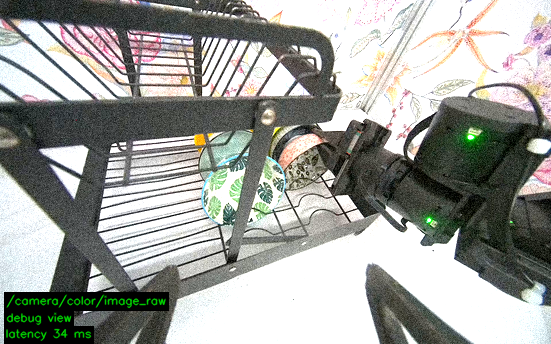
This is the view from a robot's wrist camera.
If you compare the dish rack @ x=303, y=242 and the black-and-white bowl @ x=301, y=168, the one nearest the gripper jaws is the dish rack.
